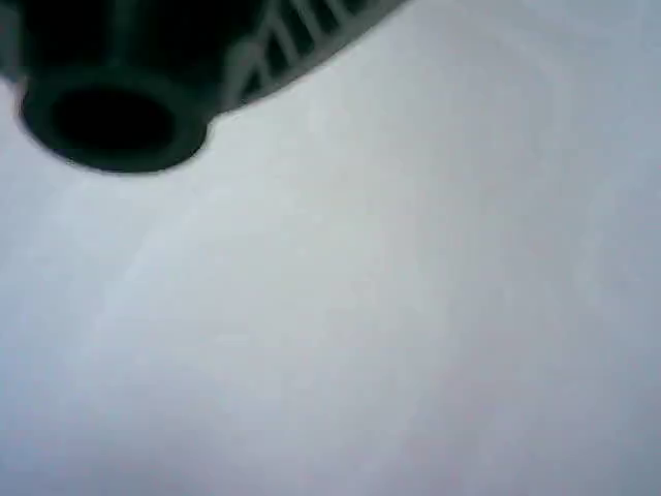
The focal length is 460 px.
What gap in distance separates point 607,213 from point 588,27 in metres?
0.073

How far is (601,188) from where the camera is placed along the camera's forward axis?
0.189 m

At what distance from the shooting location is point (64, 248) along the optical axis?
0.684ft

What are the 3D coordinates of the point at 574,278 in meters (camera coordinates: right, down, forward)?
(0.102, 0.013, 0.205)

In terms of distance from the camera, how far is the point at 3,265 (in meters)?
0.213

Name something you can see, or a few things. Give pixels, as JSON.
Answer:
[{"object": "black sleeve", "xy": [115, 124]}]

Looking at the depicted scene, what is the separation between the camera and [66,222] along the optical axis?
204mm

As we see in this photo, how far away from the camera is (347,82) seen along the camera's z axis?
0.176 m

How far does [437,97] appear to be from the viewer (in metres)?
0.178

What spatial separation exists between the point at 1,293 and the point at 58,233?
0.156ft

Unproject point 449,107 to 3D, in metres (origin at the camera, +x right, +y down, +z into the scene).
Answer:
(0.041, -0.054, 0.179)

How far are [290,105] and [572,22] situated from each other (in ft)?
0.346

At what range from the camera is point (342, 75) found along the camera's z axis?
0.175m

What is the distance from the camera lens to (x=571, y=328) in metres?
0.215
